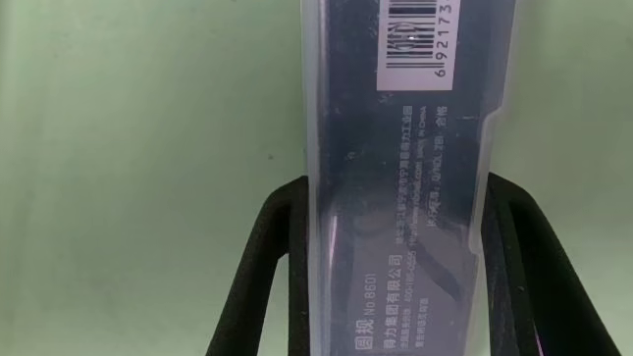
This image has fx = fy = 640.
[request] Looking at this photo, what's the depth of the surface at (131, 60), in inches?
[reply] approx. 5.2 in
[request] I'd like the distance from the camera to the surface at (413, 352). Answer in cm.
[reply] approx. 15.8 cm
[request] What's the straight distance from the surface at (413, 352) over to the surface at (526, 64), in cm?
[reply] approx. 7.6 cm
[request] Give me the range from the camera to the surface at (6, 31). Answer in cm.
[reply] approx. 13.0 cm
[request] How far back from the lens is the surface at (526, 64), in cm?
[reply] approx. 12.5 cm
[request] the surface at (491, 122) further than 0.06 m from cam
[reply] yes
